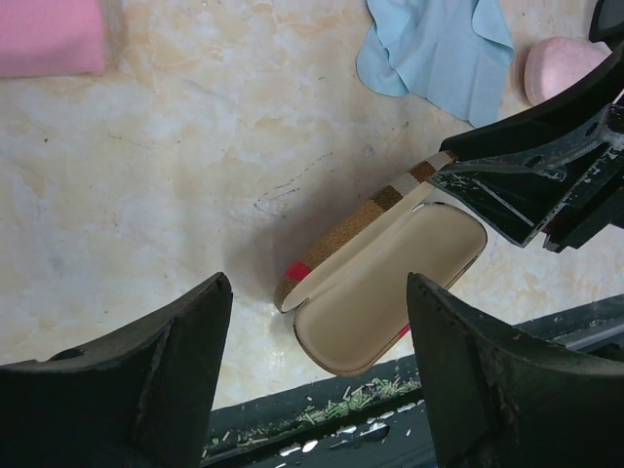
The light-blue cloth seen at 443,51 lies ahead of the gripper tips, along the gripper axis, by 24 centimetres.
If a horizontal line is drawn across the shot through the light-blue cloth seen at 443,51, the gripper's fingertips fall below it.
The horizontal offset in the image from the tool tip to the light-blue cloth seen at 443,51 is 10 centimetres to the right.
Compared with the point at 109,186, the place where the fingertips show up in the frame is lower.
